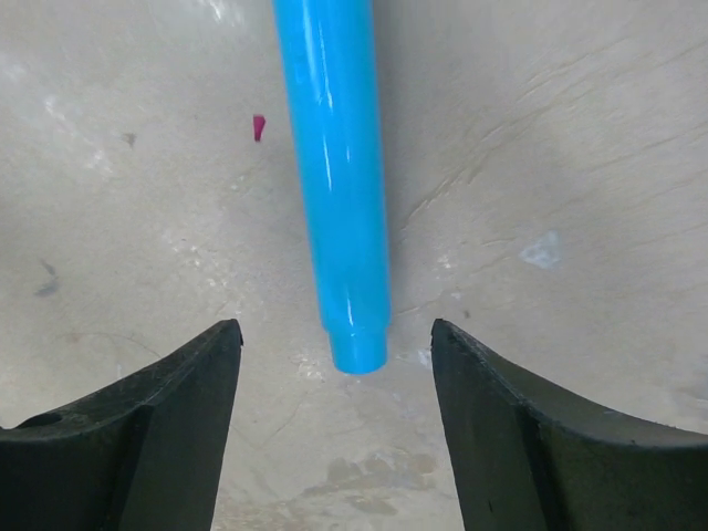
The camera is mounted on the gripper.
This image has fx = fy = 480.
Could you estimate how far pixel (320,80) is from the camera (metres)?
0.165 m.
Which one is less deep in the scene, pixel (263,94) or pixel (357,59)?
Pixel (357,59).
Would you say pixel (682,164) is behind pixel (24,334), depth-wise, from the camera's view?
No.
